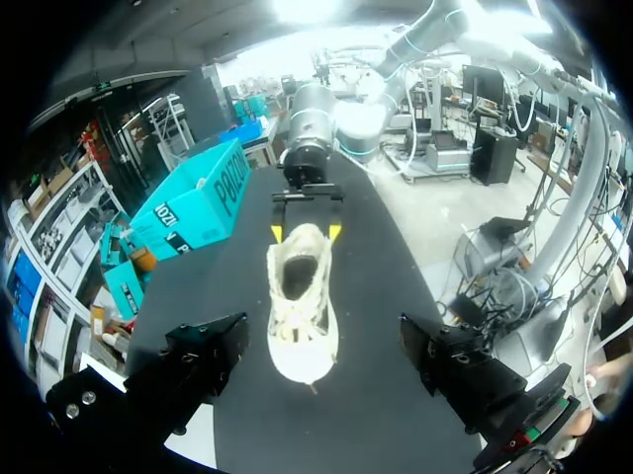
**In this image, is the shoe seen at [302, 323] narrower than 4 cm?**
no

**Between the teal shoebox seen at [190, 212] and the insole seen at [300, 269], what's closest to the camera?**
The nearer one is the insole.

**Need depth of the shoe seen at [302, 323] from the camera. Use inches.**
That's 9.2 in.

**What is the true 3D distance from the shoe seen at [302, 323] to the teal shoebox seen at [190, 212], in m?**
It comes to 0.377 m.

